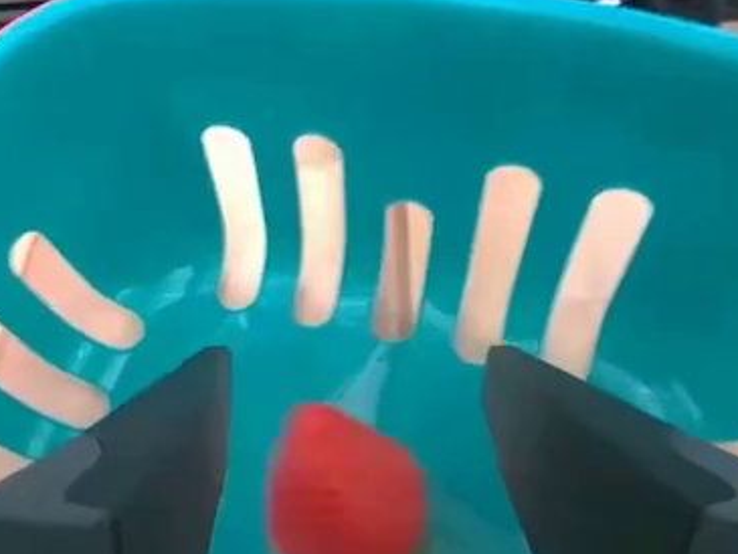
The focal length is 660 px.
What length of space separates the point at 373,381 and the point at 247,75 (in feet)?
0.305

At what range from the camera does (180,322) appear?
0.674ft

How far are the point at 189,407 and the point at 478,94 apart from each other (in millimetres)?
104

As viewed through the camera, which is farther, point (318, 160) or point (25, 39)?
point (318, 160)

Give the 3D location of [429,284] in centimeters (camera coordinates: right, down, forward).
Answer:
(1.7, 0.2, 19.5)

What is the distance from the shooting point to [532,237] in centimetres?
17.5

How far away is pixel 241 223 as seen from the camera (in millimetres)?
202

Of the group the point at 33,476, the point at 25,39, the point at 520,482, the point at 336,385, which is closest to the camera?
the point at 33,476

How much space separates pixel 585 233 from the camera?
0.557 feet

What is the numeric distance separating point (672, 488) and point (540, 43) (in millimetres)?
102

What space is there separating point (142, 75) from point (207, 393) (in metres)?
0.108

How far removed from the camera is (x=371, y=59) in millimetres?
152

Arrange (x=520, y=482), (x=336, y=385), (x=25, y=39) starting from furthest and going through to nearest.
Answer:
(x=336, y=385), (x=25, y=39), (x=520, y=482)

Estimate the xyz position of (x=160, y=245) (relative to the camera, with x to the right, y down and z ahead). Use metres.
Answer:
(-0.066, -0.010, 0.203)

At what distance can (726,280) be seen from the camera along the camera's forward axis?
0.156 meters

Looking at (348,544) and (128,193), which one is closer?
(348,544)

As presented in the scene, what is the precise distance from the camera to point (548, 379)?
9.4 cm

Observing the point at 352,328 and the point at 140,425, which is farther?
the point at 352,328

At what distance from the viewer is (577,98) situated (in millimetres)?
146

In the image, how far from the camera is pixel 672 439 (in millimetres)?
76

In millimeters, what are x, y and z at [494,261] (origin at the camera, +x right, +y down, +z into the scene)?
(34, -4, 183)

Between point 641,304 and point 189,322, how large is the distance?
13.1 centimetres

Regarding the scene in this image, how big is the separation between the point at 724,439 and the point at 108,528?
155mm
